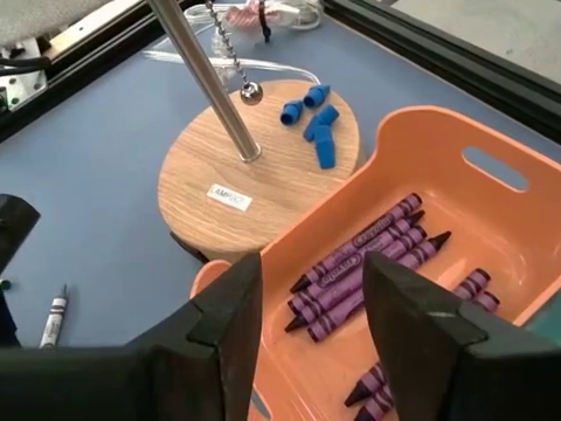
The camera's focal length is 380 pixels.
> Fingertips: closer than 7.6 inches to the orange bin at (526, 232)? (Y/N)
Y
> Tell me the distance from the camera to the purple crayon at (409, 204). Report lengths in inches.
about 8 inches
